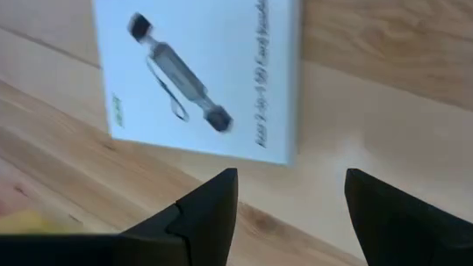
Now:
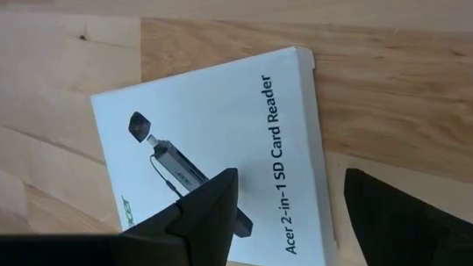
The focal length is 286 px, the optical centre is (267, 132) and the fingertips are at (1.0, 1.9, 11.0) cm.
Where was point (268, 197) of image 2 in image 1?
[246, 96]
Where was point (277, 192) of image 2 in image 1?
[255, 92]
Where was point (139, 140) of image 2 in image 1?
[137, 40]
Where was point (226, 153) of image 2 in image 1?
[217, 56]
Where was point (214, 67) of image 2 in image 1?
out of view
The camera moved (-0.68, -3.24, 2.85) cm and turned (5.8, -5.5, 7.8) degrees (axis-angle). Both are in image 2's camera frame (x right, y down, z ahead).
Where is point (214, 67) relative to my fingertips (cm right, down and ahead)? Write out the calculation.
Match in image 1: out of view, so can't triangulate
Depth ≈ 11.7 cm
Right of the camera = (x − centre x) × depth ÷ focal length = (214 − 267) × 11.7 ÷ 286 = -2.2 cm
Down from the camera = (y − centre y) × depth ÷ focal length = (67 − 132) × 11.7 ÷ 286 = -2.7 cm
From the fingertips = (right, down, depth) − fingertips = (-2.2, -2.7, 11.7) − (1.0, 1.9, 11.0) = (-3.2, -4.6, 0.7) cm
Between the fingers? no
